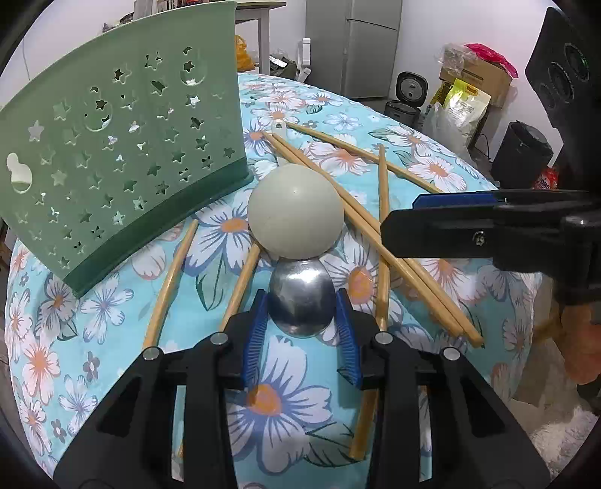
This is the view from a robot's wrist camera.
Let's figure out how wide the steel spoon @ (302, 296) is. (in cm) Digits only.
3.5
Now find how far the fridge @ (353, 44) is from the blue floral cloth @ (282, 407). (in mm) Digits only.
2007
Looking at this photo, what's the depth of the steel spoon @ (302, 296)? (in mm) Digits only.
112
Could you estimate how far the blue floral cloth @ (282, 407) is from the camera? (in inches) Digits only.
3.3
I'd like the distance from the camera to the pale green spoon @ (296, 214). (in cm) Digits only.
11.9
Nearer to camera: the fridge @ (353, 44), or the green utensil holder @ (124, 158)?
green utensil holder
